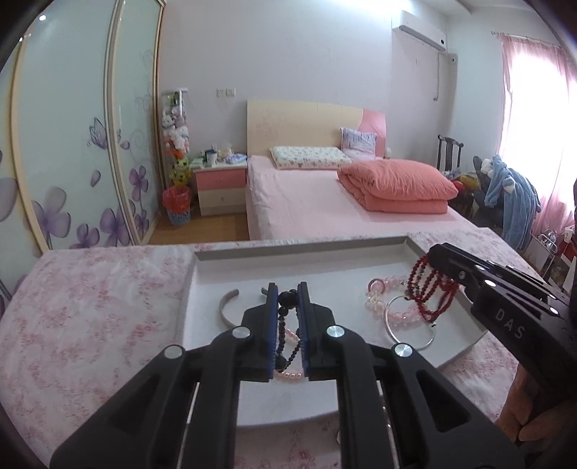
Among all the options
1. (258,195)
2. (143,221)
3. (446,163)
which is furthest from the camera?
(446,163)

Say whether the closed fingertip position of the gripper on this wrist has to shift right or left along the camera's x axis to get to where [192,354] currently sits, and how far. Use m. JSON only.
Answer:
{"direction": "left", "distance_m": 0.035}

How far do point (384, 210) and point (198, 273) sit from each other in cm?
113.5

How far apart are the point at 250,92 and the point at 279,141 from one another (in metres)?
0.575

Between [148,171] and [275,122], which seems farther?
[275,122]

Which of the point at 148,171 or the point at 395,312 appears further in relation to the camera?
the point at 148,171

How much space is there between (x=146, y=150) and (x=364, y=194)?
68.99 inches

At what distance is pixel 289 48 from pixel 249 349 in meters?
2.360

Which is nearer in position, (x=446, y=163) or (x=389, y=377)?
(x=389, y=377)

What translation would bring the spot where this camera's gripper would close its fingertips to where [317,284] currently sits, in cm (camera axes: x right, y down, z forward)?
(3.8, 2.7, 14.4)

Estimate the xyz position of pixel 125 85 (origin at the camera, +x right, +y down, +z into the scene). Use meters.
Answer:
(-1.125, -1.037, 0.948)

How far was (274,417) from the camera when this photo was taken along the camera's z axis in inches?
5.36

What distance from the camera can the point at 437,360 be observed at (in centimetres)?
17.0

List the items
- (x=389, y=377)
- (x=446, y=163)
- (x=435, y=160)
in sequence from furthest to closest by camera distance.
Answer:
(x=435, y=160) > (x=446, y=163) > (x=389, y=377)

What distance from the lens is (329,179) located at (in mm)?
1575

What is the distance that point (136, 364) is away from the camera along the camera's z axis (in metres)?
0.155

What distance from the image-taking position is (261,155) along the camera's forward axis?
6.645 feet

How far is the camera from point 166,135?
160.5cm

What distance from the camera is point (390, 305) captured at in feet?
0.794

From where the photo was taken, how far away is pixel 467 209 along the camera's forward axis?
6.046 ft

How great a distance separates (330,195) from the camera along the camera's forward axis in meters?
1.323

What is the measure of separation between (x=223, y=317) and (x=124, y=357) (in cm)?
12.4

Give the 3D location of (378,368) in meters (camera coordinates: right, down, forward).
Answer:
(0.032, 0.047, 0.063)

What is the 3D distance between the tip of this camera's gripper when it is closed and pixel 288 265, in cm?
16.3

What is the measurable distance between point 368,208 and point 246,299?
109.8 cm

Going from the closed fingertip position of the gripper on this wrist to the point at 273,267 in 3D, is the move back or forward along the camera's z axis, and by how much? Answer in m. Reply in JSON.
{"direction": "forward", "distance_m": 0.158}

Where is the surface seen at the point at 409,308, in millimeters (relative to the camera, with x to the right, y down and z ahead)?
(148, 89, 230)
